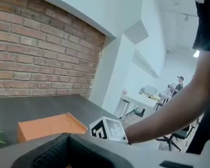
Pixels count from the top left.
The point at column 134, row 67: how much farther than the point at column 75, row 1? Measure in centimeters. Number only.
190.4

Does the box located at column 44, row 129 or the point at column 50, row 74 sit farther from the camera?
point at column 50, row 74

I'd like the distance from the camera to the point at column 64, row 88. Measure in centimeters. Number only.
89.8

how about the point at column 7, row 97, is it farther than 20 centimeters from the camera
Return a boolean.
true

Looking at this photo, would you say the point at column 54, row 129 is nearer to the camera than the point at column 59, row 57? Return a boolean.
true

Can you measure the point at column 64, row 88 to the point at column 59, row 57? Measure in centimeters. Number only.
29.8

